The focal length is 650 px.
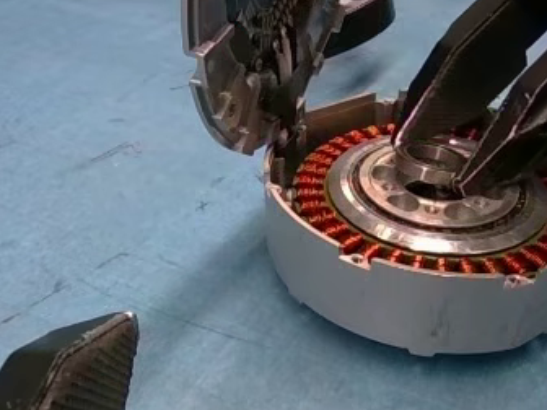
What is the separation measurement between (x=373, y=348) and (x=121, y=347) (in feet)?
0.269

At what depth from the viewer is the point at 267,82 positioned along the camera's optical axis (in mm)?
171

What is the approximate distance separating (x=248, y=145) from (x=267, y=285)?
4.1cm

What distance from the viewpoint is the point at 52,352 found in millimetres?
80

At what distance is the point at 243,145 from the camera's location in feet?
0.524

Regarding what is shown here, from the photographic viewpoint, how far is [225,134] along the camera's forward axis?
0.501ft

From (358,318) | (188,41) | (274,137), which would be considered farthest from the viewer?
(274,137)

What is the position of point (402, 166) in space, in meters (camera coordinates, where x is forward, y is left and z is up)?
(0.177, -0.035, 0.010)

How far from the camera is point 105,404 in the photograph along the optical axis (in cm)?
8.8

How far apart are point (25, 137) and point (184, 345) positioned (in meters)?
0.134

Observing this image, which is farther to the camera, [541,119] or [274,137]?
[274,137]

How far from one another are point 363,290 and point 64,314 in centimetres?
8.2

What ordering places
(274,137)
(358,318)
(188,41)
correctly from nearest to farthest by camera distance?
(188,41), (358,318), (274,137)

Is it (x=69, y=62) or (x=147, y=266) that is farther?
(x=69, y=62)

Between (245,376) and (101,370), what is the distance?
2.73 inches

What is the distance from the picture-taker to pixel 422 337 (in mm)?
143

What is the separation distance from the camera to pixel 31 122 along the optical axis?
0.266 meters

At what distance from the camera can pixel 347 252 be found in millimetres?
152

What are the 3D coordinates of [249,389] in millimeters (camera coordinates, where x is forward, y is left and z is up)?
(149, 6, -44)

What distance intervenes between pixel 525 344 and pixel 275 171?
80 mm

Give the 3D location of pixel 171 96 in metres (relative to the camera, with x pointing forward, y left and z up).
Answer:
(0.287, 0.044, 0.046)

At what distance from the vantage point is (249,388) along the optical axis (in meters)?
0.149

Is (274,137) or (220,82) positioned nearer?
(220,82)
